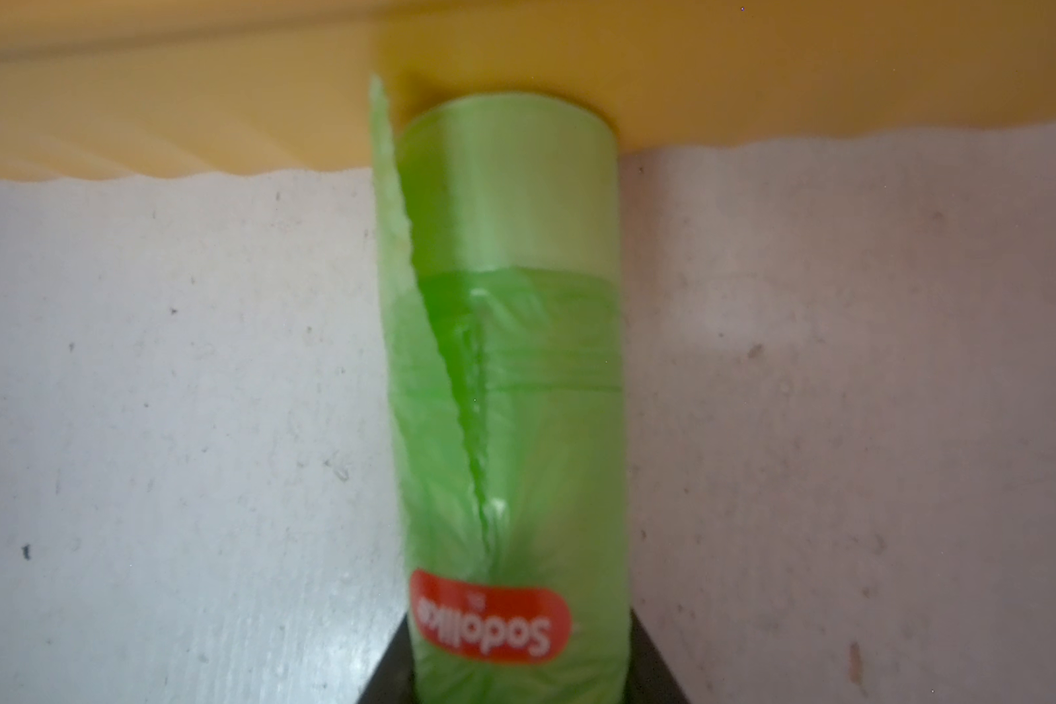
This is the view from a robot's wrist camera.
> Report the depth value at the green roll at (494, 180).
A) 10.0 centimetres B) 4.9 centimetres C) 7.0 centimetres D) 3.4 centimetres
C) 7.0 centimetres
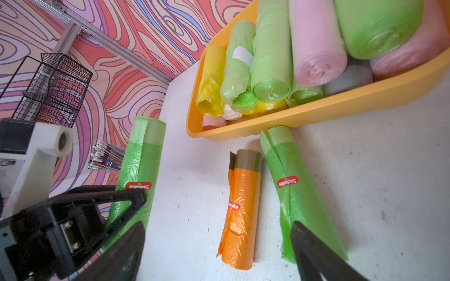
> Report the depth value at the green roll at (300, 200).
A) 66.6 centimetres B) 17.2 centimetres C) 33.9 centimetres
B) 17.2 centimetres
